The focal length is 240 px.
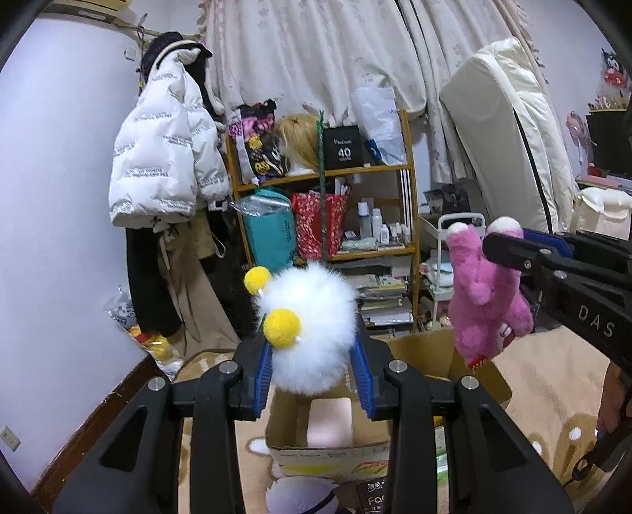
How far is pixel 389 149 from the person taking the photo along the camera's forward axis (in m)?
0.814

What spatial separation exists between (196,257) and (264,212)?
1.107ft

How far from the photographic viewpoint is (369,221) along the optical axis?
98.9cm

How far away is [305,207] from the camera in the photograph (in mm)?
899

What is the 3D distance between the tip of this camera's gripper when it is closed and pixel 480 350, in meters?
0.125

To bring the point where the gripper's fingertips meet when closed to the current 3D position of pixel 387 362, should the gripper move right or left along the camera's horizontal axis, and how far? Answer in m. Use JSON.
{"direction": "right", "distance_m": 0.028}

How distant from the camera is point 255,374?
7.7 centimetres

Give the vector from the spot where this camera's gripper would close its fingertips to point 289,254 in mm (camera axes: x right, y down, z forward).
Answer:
(-88, -48, 812)

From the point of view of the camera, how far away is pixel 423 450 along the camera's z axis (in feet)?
0.139

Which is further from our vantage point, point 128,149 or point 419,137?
point 419,137

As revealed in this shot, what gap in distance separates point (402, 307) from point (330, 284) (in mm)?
1008

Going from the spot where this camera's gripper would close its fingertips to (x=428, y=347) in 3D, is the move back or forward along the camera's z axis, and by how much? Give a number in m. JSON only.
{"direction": "forward", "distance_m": 0.157}

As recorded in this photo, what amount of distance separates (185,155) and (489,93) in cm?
97.7

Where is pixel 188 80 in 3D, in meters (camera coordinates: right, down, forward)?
(-0.496, -0.707, 0.687)

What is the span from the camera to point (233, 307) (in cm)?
108.8

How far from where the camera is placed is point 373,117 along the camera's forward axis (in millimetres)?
791

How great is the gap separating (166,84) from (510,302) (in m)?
1.012

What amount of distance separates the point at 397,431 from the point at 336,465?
18.6 cm

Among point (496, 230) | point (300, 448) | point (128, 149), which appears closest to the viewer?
point (496, 230)

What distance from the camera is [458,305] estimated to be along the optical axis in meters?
0.154

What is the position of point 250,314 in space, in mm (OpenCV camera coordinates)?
(-292, 266, 1098)

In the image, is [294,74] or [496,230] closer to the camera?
[496,230]

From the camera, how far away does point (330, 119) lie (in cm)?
90.0

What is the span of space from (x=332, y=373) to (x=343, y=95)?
1056 millimetres

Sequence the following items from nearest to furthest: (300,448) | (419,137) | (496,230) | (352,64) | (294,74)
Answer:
(496,230) → (300,448) → (352,64) → (294,74) → (419,137)

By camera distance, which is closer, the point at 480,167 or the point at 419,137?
the point at 480,167

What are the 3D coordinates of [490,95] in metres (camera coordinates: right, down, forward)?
(0.554, -0.504, 0.473)
